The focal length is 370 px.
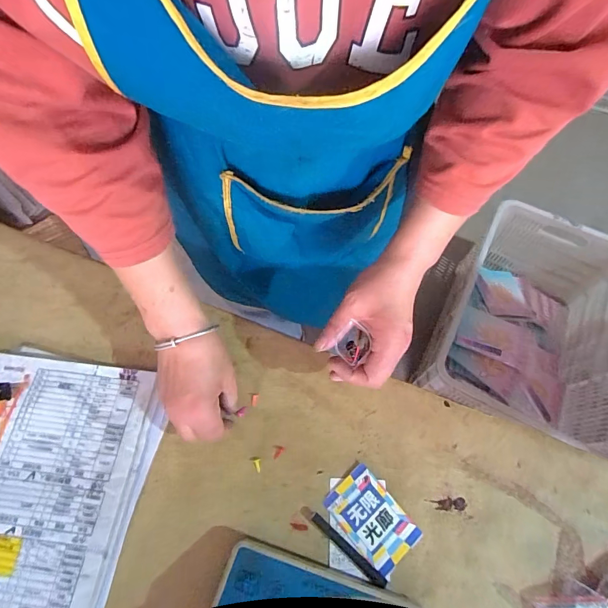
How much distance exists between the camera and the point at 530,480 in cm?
40.5

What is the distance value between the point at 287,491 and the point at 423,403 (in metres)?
0.18

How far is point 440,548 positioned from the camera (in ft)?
1.24

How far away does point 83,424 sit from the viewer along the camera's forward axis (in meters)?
0.42

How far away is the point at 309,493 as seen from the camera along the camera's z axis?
1.306 ft

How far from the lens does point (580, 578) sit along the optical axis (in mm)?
368

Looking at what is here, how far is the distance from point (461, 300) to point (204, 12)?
2.916 ft

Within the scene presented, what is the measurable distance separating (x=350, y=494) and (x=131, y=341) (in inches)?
12.33

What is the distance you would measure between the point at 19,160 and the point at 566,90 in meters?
0.38

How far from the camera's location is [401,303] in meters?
0.34

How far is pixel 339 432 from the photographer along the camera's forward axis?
0.43m

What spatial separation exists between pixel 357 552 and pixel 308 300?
1.210 feet

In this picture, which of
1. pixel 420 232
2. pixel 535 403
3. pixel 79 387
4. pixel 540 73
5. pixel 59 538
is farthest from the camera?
pixel 535 403

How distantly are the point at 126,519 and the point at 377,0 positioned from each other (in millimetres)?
466

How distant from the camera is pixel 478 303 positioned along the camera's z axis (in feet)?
3.89

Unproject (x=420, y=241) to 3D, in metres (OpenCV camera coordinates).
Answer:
(0.106, -0.057, 0.339)

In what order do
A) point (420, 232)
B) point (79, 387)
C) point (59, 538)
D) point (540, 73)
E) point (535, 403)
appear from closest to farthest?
point (540, 73) < point (420, 232) < point (59, 538) < point (79, 387) < point (535, 403)

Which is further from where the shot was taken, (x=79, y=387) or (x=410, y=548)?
(x=79, y=387)

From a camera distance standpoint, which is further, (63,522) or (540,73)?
(63,522)

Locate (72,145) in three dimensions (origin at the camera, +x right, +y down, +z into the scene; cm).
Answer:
(-16.9, -11.6, 27.4)

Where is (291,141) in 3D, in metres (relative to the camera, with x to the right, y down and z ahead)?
(-0.010, -0.132, 0.305)

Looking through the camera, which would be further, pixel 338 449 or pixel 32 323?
pixel 32 323

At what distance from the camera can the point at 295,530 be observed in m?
0.38
